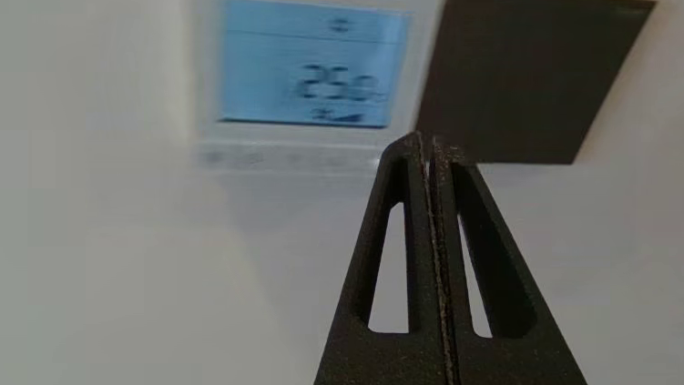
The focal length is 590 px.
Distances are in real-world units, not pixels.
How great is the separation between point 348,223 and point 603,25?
0.430 feet

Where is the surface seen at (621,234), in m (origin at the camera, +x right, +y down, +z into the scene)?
(0.144, 0.022, 0.296)

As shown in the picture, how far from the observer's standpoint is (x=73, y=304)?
272mm

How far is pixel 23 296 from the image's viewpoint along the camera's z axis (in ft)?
0.86

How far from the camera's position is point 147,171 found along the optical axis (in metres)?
0.23

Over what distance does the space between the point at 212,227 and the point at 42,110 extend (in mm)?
80

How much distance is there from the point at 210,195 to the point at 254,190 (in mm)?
17

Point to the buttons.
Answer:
(290,160)

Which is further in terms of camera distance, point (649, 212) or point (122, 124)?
point (649, 212)

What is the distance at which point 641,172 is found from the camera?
26.6 centimetres

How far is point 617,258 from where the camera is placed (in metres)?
0.31

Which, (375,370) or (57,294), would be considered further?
(57,294)

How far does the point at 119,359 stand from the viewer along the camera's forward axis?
30.6cm

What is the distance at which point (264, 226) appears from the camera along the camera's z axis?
0.843 feet

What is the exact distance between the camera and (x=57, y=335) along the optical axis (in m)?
0.28

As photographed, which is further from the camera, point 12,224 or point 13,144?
point 12,224

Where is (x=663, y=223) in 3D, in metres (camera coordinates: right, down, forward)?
(0.167, 0.016, 0.297)

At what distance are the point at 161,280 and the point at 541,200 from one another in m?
0.18
